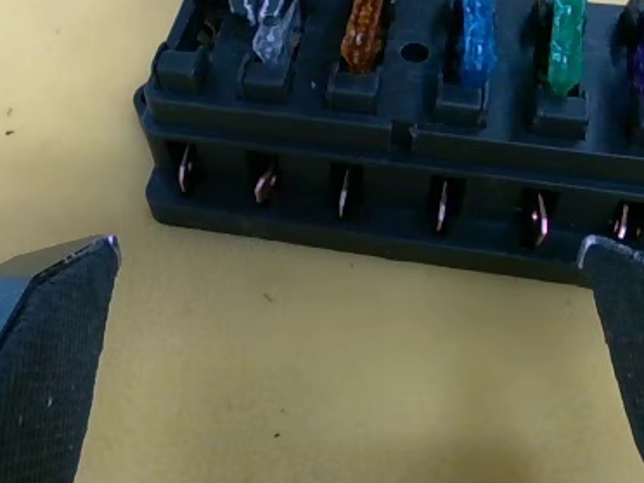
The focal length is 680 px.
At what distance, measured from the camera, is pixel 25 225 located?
0.438 ft

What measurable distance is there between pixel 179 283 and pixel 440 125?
5.6 centimetres

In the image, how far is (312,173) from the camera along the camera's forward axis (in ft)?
0.407

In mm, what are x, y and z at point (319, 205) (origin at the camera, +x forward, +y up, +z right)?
(129, 7, -1)

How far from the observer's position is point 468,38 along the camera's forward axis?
0.370 feet

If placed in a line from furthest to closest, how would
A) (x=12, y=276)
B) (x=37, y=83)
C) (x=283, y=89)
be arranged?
(x=37, y=83) → (x=283, y=89) → (x=12, y=276)

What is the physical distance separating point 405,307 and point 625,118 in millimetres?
50

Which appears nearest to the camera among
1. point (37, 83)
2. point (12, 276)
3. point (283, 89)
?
point (12, 276)

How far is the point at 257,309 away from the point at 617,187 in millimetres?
66

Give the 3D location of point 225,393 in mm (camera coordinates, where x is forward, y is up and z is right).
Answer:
(118, -26, -17)

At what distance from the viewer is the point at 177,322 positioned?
0.125 meters

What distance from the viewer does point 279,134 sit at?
0.385ft

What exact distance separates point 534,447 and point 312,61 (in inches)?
2.93

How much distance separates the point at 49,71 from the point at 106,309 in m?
0.081

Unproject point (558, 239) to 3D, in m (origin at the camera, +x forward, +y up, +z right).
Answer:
(0.126, 0.000, 0.043)

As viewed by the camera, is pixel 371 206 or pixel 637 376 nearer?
pixel 637 376

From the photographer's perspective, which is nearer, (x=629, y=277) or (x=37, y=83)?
(x=629, y=277)

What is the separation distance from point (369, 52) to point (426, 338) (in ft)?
0.169

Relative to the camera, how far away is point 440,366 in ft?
0.400

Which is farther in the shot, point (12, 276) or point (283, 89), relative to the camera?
point (283, 89)

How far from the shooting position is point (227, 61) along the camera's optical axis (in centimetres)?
11.8

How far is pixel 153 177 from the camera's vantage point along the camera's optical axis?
0.433 feet

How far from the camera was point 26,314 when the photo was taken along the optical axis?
7.0 centimetres
